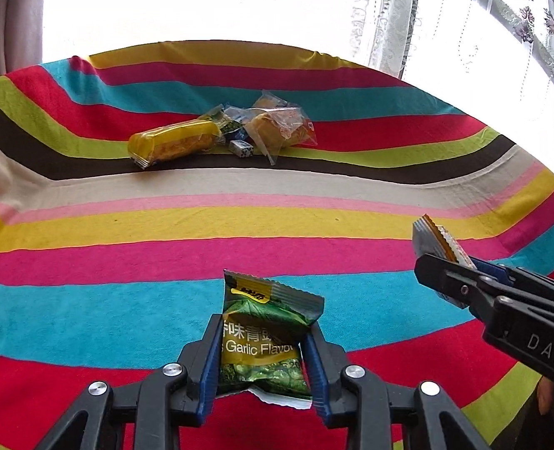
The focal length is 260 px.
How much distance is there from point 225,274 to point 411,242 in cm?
21.3

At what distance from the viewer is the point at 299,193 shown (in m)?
0.282

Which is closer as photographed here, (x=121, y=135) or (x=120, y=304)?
(x=120, y=304)

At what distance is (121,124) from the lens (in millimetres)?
327

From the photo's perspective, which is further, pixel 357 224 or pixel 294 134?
pixel 294 134

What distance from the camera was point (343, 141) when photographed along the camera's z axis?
1.379 ft

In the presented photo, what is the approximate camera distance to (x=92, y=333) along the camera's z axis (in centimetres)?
12.0

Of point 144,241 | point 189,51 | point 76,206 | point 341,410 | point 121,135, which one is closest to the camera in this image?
point 341,410

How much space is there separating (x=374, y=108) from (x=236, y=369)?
1.561 feet

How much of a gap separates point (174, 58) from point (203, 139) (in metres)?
0.202

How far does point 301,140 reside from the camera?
372 millimetres

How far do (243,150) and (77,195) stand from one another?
21.4 centimetres

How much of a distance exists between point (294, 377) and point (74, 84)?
0.495m

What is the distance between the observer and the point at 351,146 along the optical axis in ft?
1.373

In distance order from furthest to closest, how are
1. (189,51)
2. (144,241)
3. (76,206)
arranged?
(189,51), (76,206), (144,241)

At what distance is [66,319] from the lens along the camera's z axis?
4.76 inches

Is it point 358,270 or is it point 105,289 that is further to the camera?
point 358,270

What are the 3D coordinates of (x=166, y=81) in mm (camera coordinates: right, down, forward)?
(-182, -250, 361)

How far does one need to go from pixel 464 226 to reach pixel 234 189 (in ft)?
1.080

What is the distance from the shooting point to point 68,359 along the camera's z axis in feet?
0.331

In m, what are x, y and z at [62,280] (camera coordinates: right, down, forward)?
(-0.163, 0.037, 0.143)

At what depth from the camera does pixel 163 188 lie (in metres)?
0.253

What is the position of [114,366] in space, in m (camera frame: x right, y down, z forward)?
(-0.093, 0.079, 0.109)
